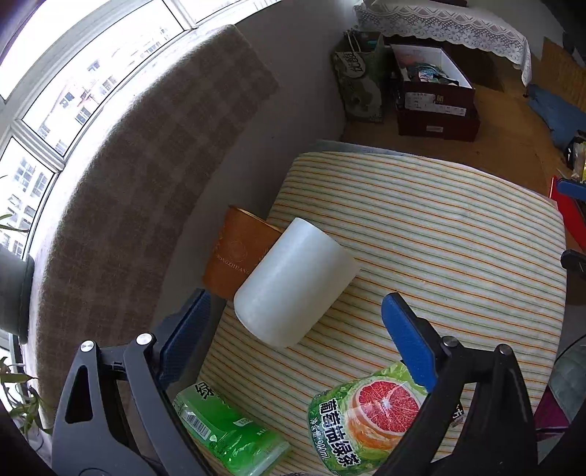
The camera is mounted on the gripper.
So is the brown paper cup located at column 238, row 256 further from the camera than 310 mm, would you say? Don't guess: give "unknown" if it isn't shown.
no

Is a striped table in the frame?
yes

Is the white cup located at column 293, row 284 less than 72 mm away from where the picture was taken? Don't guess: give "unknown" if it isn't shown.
no

